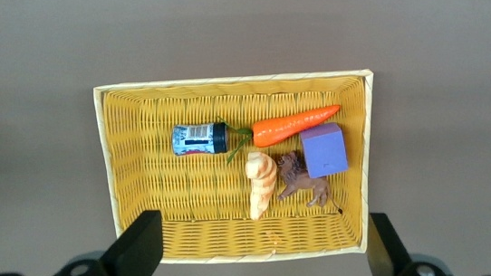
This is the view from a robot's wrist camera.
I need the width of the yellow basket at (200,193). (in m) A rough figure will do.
0.38 m
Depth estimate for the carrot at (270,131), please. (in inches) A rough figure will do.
21 in
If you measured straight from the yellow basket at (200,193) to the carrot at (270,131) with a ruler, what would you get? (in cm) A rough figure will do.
17 cm
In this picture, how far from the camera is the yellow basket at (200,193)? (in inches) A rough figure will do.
23 in
